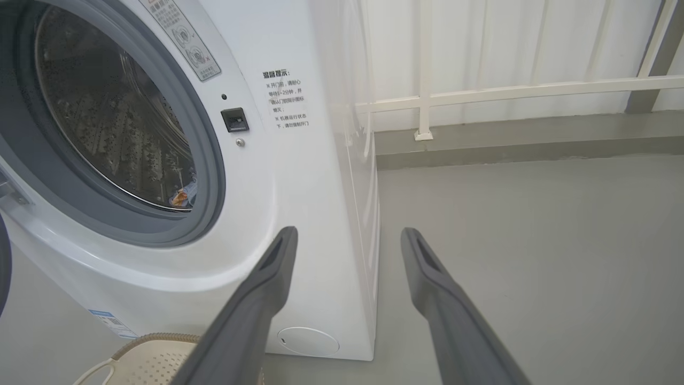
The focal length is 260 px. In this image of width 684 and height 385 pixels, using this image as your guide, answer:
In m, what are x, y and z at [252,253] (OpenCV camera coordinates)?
(-0.110, 0.078, 0.330)

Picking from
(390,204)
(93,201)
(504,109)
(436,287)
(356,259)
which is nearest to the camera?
(436,287)

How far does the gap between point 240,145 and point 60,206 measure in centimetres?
31.4

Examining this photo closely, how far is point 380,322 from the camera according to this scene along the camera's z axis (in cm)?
49.6

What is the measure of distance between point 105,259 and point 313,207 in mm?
380

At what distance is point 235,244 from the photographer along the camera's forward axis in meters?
0.33

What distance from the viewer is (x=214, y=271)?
1.205 feet

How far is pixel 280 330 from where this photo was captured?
1.316 ft

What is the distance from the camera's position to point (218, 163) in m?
0.27

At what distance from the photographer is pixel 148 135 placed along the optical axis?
22.07 inches

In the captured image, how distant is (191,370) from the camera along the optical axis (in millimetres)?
51

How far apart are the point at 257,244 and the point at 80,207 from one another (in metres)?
0.27

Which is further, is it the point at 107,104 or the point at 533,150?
the point at 533,150

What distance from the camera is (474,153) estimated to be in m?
0.87

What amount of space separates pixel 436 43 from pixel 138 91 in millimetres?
828

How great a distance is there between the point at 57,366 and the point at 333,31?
0.85 meters

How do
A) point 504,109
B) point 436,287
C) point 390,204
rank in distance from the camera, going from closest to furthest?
1. point 436,287
2. point 390,204
3. point 504,109

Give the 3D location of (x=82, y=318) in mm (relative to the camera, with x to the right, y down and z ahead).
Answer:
(-653, 322, 629)

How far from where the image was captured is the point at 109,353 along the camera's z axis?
1.750 ft

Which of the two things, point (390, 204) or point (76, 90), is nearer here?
point (76, 90)

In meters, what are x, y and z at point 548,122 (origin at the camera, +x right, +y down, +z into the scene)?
(0.757, -0.253, 0.914)

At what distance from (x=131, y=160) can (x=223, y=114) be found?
1.362 ft

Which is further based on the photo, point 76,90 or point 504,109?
point 504,109
